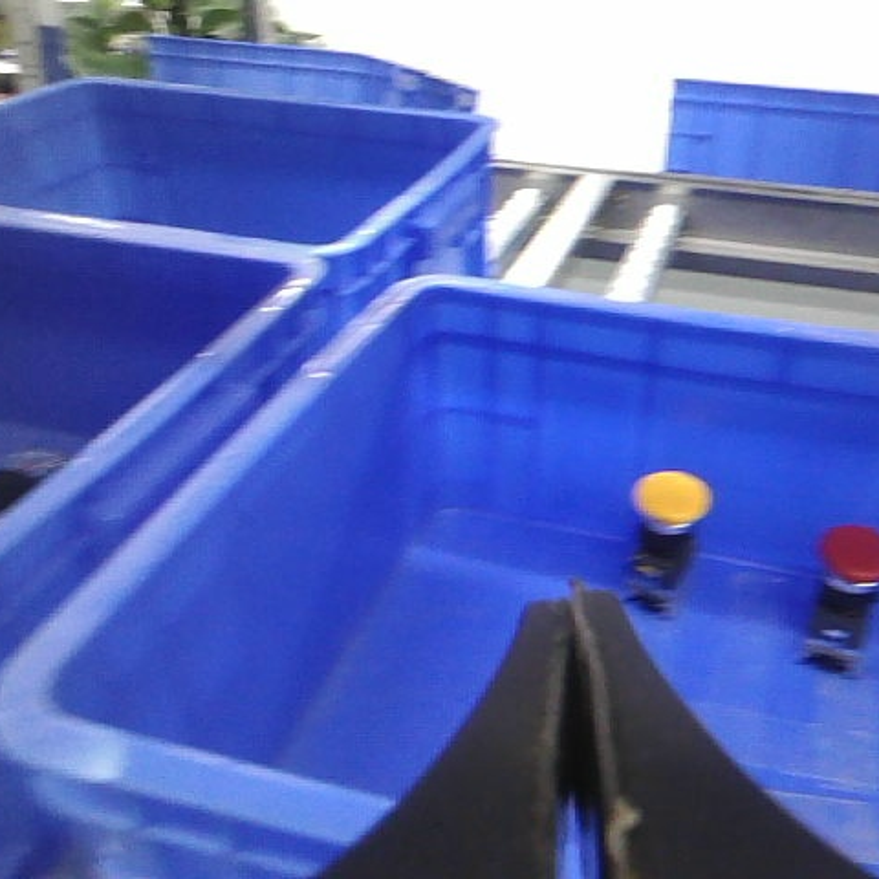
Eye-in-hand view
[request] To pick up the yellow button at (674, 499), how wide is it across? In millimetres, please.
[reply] 42 mm.
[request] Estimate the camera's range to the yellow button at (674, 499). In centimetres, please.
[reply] 48.5 cm.
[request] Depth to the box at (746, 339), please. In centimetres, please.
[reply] 47.4 cm.
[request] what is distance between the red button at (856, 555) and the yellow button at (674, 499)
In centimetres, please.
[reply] 9.5 cm.
